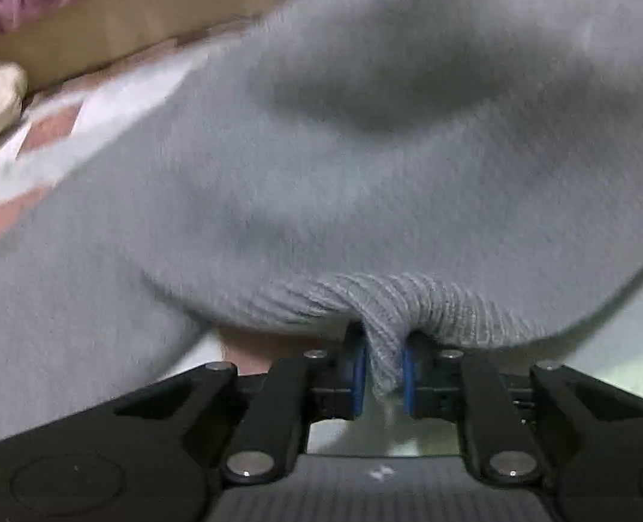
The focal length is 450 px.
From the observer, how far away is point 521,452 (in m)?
0.061

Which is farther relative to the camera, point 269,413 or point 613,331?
point 613,331

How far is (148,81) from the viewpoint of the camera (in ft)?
1.299

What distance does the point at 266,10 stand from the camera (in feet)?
1.418

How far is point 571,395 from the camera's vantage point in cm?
7.5

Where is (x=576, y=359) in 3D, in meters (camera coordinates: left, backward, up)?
(-0.108, -0.168, -0.045)

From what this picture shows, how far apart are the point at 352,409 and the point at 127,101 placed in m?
0.384

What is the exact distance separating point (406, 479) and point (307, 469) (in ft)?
0.049

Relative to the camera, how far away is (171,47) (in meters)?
0.436

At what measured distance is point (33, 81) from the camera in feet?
1.360

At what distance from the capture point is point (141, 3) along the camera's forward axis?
0.390 m

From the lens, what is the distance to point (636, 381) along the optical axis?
0.515 ft

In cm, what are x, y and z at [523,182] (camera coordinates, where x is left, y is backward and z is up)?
(-7.3, -14.9, 2.8)

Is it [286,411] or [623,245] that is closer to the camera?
[286,411]

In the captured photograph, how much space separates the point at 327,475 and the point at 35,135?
1.492 feet

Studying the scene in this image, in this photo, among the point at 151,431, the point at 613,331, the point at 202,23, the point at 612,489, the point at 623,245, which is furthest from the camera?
the point at 202,23

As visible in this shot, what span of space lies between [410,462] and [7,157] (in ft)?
1.527
